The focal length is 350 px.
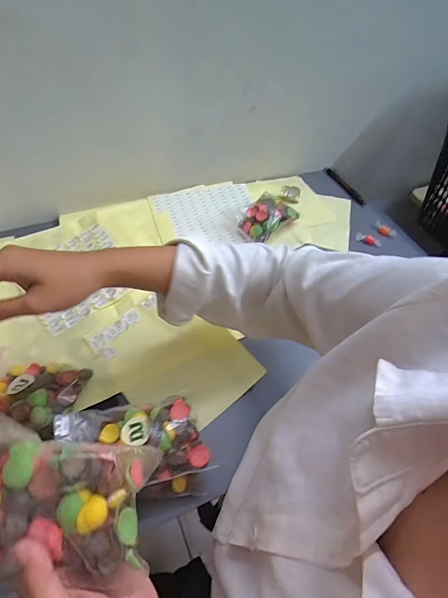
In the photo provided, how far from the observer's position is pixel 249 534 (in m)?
0.28

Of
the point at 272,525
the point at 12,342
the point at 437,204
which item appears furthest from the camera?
the point at 437,204

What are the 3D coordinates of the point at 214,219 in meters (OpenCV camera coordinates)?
(-0.018, -0.145, 0.633)

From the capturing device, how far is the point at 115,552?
21.7 centimetres

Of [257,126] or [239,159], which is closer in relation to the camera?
[257,126]

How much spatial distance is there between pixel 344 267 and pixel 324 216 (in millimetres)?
380

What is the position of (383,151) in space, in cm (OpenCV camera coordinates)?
(40.2, -37.1, 87.6)

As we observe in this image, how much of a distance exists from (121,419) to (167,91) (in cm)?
59.1

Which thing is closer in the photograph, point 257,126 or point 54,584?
point 54,584

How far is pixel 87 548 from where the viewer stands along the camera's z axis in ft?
0.70

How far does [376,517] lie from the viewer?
0.612 feet

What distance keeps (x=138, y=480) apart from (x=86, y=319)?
0.958ft

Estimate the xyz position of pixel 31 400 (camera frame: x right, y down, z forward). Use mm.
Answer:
(-214, 113, 387)

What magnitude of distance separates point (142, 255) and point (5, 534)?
8.67 inches

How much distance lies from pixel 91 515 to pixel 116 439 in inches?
5.20

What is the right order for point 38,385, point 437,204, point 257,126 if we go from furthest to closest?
point 437,204, point 257,126, point 38,385

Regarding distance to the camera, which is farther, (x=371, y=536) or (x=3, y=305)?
(x=3, y=305)

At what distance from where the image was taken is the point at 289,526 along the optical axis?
253 mm

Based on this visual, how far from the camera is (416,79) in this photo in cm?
59.5

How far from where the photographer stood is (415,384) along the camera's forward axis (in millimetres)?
211

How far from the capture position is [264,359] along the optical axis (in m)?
0.44

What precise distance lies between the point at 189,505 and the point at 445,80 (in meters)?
0.80

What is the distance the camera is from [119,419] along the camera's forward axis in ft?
1.19
